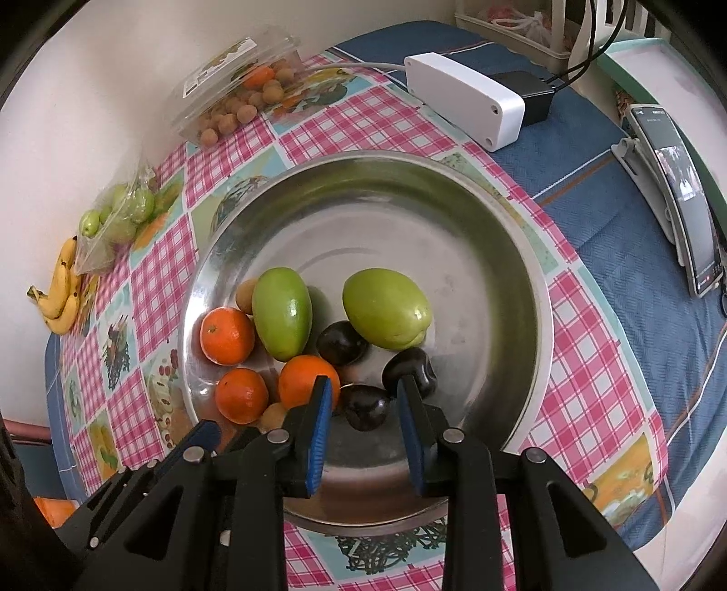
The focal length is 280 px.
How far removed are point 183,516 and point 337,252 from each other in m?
0.171

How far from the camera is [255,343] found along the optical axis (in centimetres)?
18.7

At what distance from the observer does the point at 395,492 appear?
130 mm

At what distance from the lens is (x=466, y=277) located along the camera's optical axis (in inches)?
6.16

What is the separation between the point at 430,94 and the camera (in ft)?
0.596

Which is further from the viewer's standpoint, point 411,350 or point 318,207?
point 318,207

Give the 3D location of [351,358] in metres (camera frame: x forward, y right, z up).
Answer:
(0.152, -0.006, -0.026)

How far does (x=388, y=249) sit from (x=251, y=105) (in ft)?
0.881

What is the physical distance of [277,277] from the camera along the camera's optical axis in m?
0.156

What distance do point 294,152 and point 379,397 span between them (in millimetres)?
221

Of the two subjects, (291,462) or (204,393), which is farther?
(204,393)

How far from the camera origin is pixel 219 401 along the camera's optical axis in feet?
0.507

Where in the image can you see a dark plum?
(366, 407)

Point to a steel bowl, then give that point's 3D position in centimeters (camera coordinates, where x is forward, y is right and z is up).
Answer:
(364, 157), at (16.2, 0.1, 10.1)

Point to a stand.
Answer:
[657,186]

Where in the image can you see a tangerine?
[309,382]

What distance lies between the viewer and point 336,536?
14.1 cm

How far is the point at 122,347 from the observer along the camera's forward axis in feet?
0.794

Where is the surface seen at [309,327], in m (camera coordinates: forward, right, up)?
(0.162, -0.031, -0.009)

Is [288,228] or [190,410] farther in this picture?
[288,228]

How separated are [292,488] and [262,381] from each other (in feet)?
0.354
